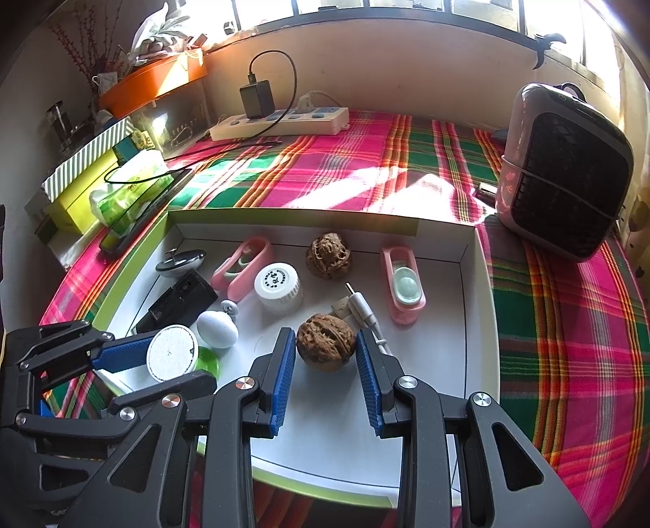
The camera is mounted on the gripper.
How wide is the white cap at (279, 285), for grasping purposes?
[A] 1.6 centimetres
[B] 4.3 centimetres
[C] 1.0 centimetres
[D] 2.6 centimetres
[D]
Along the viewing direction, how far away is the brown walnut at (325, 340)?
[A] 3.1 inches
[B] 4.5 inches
[B]
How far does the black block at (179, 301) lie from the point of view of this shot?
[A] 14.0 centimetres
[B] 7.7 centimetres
[A]
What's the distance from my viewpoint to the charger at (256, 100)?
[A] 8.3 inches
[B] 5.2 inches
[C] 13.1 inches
[C]
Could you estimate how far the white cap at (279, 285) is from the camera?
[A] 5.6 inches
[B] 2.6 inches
[A]
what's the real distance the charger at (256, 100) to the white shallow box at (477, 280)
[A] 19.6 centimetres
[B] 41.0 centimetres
[B]
